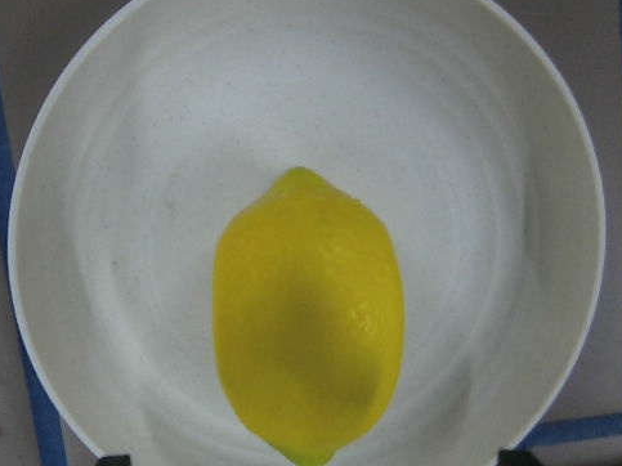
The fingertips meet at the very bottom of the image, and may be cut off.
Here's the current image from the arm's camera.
1. What is the forward (approach-axis) distance from the jaw tips to the lemon at pixel (308, 301)? (in centimeters)
Measured along the approach axis, the fingertips are short of the lemon at pixel (308, 301) by 0.8 centimeters.
2. What is the bowl at pixel (348, 62)'s position relative to the fingertips, in the tool frame? (in centimeters)
The TCP reaches the bowl at pixel (348, 62) after a tool-frame translation of 1.6 centimeters to the right, 11.6 centimeters up and 6.0 centimeters forward.
3. In the image from the wrist camera, what shift lines the gripper up on the lemon at pixel (308, 301)? (in centimeters)
Before approaching the lemon at pixel (308, 301), the arm must first move 0.0 centimeters to the left and 4.3 centimeters up.
